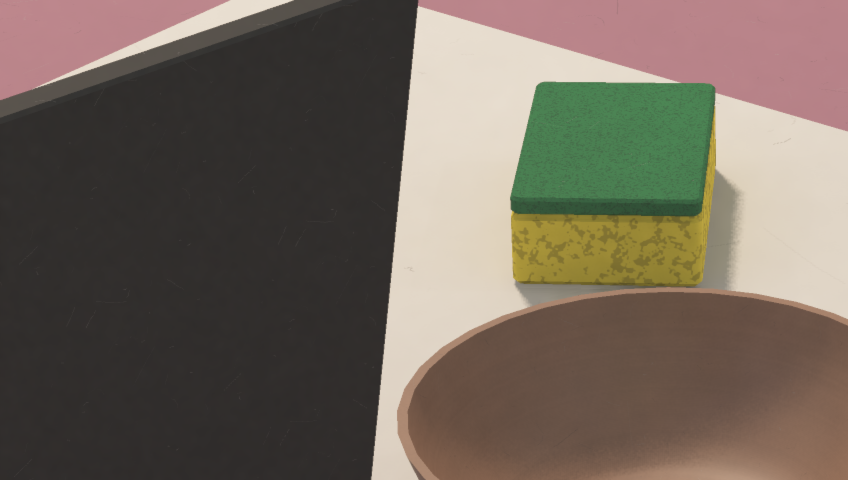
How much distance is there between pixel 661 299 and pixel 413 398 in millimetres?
94

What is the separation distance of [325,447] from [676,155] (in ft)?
0.904

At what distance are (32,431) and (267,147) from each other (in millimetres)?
89

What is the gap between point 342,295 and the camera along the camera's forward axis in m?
0.905

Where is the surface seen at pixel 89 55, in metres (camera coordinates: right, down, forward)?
(-0.128, -0.071, 1.355)

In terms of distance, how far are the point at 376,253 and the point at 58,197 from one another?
0.113m

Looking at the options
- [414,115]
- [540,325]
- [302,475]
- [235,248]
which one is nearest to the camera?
[235,248]

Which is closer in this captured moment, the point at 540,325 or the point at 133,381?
the point at 133,381

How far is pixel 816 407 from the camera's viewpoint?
40.62 inches

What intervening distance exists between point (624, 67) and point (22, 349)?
0.519 meters

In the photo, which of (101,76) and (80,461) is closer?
(101,76)

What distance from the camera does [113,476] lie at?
0.882m

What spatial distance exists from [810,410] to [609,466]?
0.061 m

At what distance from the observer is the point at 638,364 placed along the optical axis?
3.453 ft

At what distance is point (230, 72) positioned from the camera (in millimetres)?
836

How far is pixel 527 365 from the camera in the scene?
1.043m

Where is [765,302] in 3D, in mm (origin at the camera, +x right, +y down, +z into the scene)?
(101, 18, 1045)

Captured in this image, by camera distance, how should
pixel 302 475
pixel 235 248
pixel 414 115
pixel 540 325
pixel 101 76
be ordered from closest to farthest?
1. pixel 101 76
2. pixel 235 248
3. pixel 302 475
4. pixel 540 325
5. pixel 414 115

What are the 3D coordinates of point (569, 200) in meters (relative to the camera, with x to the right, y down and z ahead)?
(0.047, -0.013, 1.145)

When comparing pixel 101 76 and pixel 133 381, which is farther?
pixel 133 381

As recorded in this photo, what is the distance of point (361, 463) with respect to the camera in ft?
3.103

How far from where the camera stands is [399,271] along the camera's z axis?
1174 mm

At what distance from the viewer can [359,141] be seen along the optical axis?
0.879m
